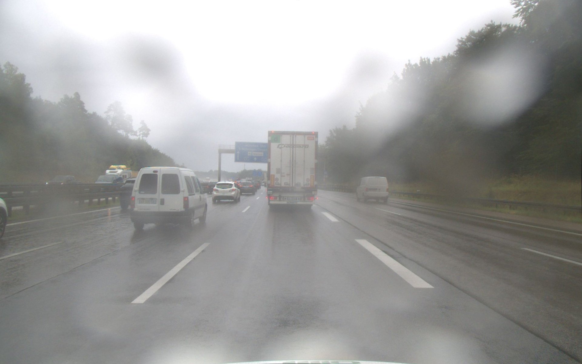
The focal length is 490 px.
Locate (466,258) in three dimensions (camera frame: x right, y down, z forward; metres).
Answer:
(3.54, 1.57, 10.15)

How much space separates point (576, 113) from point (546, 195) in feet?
45.0

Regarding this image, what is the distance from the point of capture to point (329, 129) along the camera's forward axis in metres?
25.2

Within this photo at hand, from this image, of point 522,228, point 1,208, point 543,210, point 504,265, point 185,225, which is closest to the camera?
point 504,265

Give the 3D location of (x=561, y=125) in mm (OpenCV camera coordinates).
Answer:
(20466, -3936, 37720)

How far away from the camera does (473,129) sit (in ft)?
173

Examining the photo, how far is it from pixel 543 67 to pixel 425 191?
16.3m

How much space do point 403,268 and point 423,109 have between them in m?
64.1

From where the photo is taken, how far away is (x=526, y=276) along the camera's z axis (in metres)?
8.25

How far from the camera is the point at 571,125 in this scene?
134 feet

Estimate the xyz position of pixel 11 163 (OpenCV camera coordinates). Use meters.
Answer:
(-44.30, -2.24, 76.20)

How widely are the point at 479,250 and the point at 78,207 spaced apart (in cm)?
2090

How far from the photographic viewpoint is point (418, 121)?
70826mm

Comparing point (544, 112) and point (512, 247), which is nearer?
point (512, 247)

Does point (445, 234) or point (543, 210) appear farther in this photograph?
point (543, 210)

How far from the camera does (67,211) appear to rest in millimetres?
23417

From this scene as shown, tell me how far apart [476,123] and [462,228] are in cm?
5228

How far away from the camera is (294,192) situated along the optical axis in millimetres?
25234

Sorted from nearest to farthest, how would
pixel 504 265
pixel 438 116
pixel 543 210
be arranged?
1. pixel 504 265
2. pixel 543 210
3. pixel 438 116

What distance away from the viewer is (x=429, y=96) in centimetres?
6727

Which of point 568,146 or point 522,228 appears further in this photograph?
point 568,146

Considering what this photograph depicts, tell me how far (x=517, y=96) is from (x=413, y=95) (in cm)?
3344

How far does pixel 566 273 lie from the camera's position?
864cm
